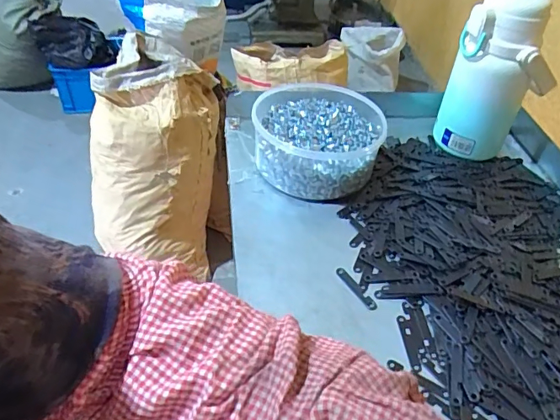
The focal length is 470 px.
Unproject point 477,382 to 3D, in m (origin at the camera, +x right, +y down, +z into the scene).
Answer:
(0.153, 0.134, 0.361)

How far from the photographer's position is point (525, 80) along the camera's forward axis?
0.53 meters

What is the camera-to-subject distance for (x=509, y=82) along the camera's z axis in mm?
527

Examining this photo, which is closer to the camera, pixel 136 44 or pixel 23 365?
pixel 23 365

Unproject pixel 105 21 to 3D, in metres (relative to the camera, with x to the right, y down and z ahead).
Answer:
(-0.883, -0.960, 2.447)

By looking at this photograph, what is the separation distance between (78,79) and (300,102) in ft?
5.47

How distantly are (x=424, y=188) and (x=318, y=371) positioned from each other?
0.32m

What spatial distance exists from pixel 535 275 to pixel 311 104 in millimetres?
313

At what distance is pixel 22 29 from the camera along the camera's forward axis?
6.509ft

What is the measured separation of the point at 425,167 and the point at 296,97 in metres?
0.18

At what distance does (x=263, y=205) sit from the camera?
517mm

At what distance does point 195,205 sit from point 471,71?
978 millimetres

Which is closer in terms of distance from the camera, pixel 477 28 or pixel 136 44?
pixel 477 28

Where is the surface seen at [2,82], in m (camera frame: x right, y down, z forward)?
(-1.229, -0.569, 2.167)

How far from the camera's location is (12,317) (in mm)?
233

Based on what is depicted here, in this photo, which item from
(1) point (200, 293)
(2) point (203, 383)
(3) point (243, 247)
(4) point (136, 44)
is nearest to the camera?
(2) point (203, 383)

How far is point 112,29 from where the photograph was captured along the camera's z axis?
2188 mm

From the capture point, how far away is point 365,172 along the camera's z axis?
530 mm

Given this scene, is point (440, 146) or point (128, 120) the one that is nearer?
point (440, 146)

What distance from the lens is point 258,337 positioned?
0.29m

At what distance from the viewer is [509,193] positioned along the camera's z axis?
540 millimetres

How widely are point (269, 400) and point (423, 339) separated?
0.18m

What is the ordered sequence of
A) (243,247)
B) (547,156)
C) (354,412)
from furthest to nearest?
1. (547,156)
2. (243,247)
3. (354,412)
